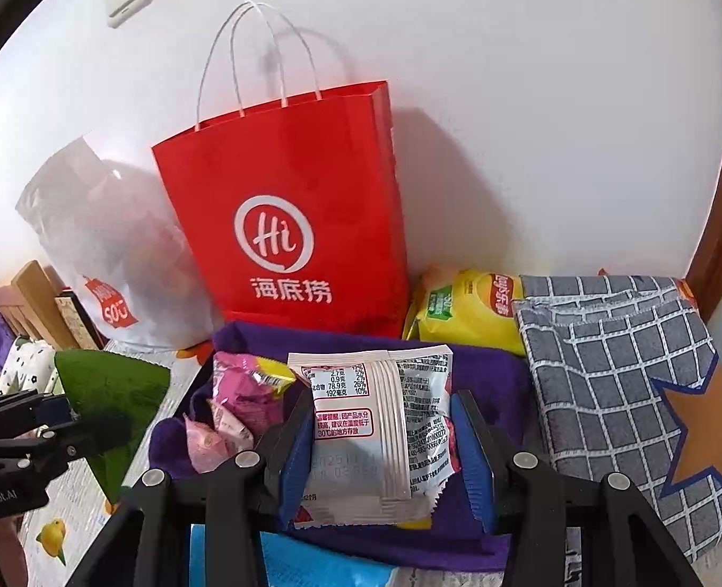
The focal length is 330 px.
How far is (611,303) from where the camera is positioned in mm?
288

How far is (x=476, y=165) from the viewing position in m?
0.323

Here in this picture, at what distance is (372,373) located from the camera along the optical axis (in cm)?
11.3

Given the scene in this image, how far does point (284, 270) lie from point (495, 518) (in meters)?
0.294

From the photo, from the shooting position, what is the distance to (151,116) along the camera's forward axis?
0.329m

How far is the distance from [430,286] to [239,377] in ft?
0.745

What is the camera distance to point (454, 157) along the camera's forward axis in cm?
32.3

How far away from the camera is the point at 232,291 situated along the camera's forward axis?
0.361 meters

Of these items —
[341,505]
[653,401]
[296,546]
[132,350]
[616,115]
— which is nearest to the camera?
[341,505]

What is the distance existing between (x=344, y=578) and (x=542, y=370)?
8.90 inches

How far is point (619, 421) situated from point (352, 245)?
299 mm

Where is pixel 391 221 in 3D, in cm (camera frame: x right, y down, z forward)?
(2.5, -6.0, 26.9)

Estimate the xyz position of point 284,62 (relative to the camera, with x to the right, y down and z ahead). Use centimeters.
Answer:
(-8.7, -25.0, 28.2)

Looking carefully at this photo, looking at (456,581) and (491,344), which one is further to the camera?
(491,344)

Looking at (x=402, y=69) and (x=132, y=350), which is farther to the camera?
(x=132, y=350)

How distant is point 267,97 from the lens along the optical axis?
0.310 metres

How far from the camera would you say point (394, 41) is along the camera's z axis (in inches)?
9.98

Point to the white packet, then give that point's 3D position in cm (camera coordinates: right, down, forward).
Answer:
(380, 425), at (0.6, 4.3, 10.1)
